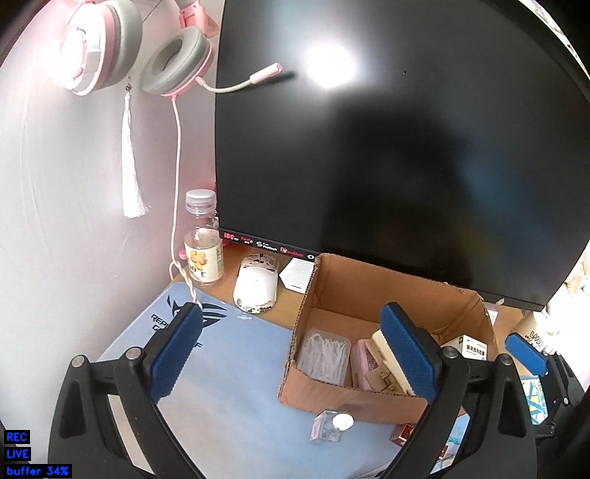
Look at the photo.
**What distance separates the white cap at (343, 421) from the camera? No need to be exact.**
5 inches

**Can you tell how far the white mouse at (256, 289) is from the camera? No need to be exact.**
12 inches

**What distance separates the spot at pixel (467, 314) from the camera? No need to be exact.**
9 inches

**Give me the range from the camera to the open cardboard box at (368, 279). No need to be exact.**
10 inches

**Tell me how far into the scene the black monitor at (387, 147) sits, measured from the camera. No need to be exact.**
7 inches

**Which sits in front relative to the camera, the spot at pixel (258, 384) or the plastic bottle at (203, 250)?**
the spot at pixel (258, 384)

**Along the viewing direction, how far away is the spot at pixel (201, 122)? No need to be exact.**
13 inches

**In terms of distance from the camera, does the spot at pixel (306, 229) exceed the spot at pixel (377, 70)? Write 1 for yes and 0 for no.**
1

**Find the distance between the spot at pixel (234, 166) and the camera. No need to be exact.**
9 inches

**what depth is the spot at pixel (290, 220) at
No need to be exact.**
10 inches

